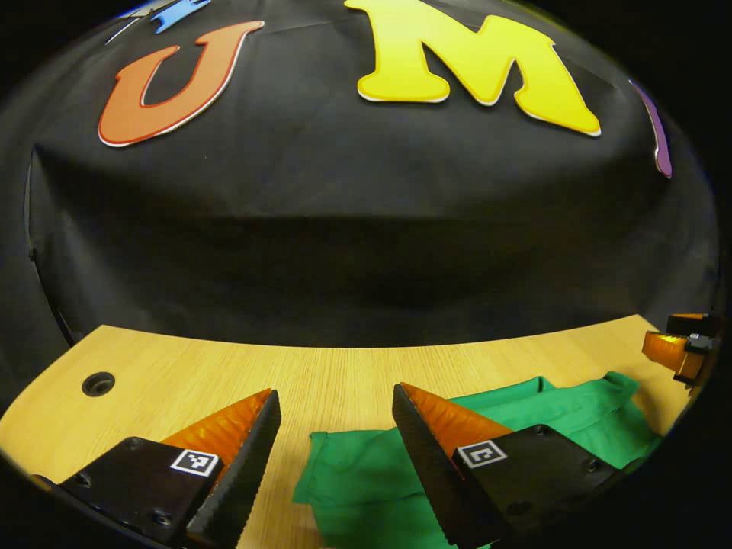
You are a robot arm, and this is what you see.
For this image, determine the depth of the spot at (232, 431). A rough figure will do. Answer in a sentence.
I'd say 69 mm.
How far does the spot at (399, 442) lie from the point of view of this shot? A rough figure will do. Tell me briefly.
Estimated at 156 mm.
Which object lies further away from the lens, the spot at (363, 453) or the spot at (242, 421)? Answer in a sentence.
The spot at (363, 453) is farther.
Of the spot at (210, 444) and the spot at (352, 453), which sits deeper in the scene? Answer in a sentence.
The more distant is the spot at (352, 453).
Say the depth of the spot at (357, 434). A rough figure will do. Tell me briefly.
166 mm or so.
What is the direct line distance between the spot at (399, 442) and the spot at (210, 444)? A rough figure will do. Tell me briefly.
About 158 mm, straight-line.
